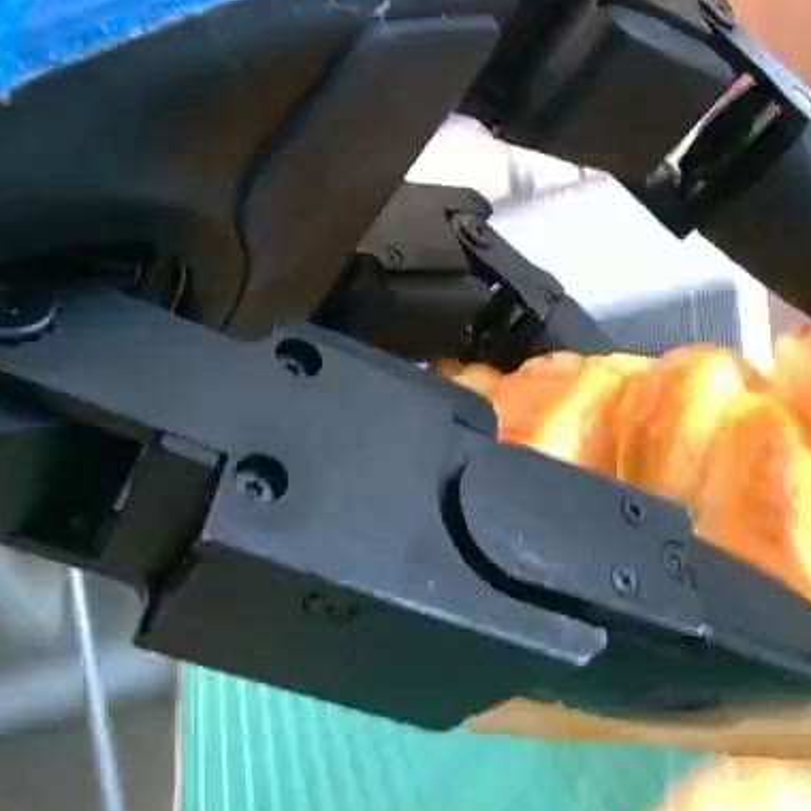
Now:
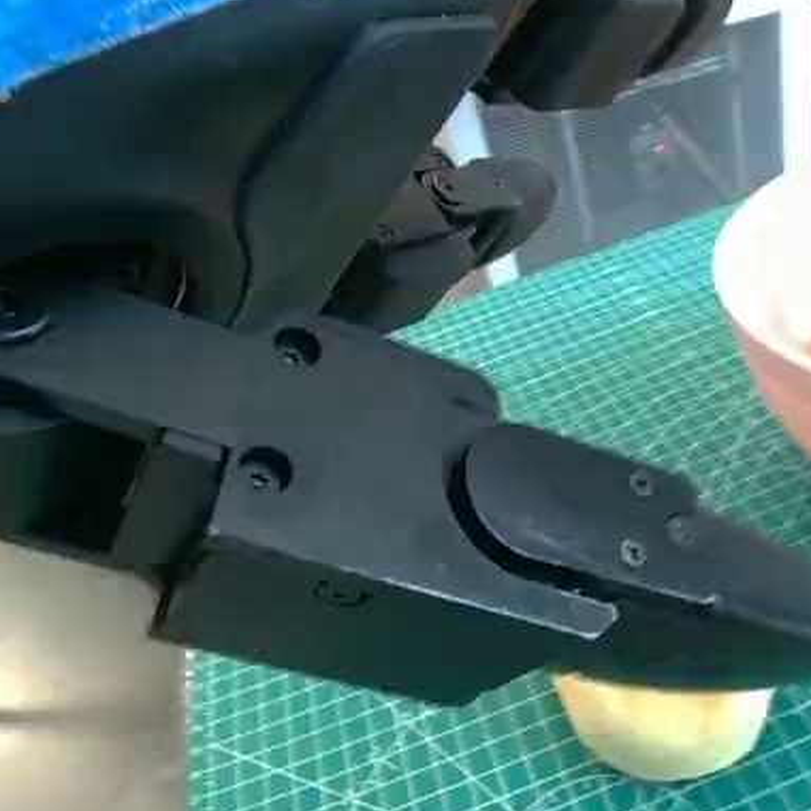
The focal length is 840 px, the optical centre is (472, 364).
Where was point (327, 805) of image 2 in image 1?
out of view
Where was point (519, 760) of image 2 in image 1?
out of view
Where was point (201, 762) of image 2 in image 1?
out of view
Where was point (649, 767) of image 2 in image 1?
out of view
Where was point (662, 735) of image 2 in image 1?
out of view
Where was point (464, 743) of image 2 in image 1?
out of view
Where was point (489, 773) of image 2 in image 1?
out of view
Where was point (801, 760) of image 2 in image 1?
out of view
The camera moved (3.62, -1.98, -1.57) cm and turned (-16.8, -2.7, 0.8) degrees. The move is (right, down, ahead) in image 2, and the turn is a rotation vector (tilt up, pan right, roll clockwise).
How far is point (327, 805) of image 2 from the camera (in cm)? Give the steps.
Same point in image 1: out of view, so can't triangulate
Depth by eye: about 27.1 cm
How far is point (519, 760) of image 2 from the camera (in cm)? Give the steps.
Same point in image 1: out of view, so can't triangulate
Depth by eye: about 26.9 cm
